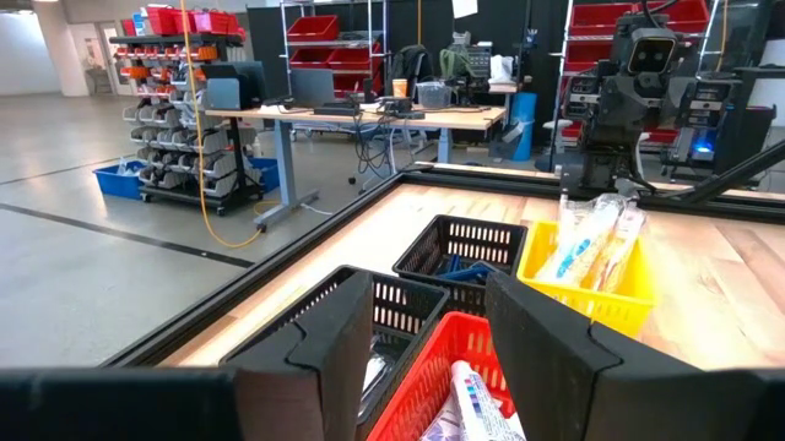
<question>Up or down, and how much, to bring the fingers in line with the yellow basket seen at (620, 308) in the wrist camera picture (millimeters)? Format: JSON Use signs: + is up.</question>
<answer>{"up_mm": -119}</answer>
<question>How far laterally do the gripper fingers have to travel to be aligned with the black basket seen at (475, 239) (millimeters)? Format: JSON Count left as positive.</question>
<answer>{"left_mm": -87}</answer>
<question>depth of the yellow basket seen at (620, 308)
(in millimeters) Format: JSON</question>
<answer>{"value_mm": 323}</answer>
<question>Left/right offset of the yellow basket seen at (620, 308) with respect to the end effector (millimeters)? Format: JSON Use signs: + is left.</question>
<answer>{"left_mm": -173}</answer>
<question>Along the gripper's forward direction, how far do the fingertips have left to the black basket seen at (475, 239) (millimeters)? Format: JSON</question>
<answer>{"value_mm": 363}</answer>
